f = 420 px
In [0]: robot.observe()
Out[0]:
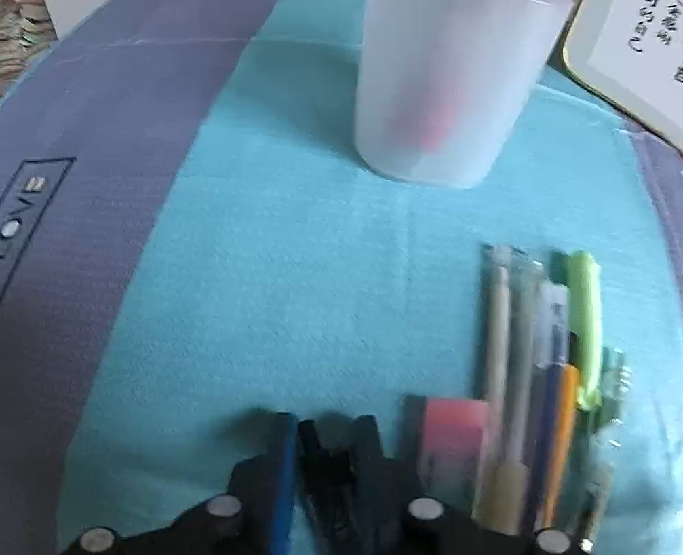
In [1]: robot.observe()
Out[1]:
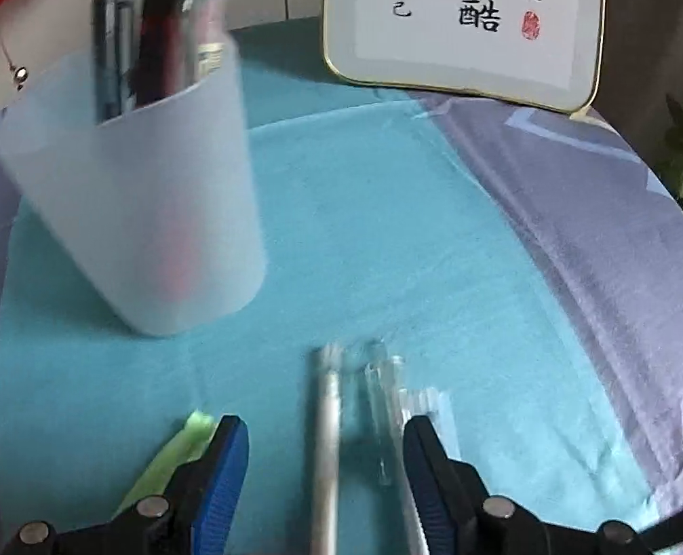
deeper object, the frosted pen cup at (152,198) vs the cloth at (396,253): The cloth.
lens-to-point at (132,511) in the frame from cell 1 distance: 68 millimeters.
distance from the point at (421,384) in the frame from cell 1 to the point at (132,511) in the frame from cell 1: 103 millimeters.
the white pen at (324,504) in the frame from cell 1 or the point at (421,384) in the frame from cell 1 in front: The white pen at (324,504) in the frame from cell 1.
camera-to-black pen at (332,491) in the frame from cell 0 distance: 105 millimeters.
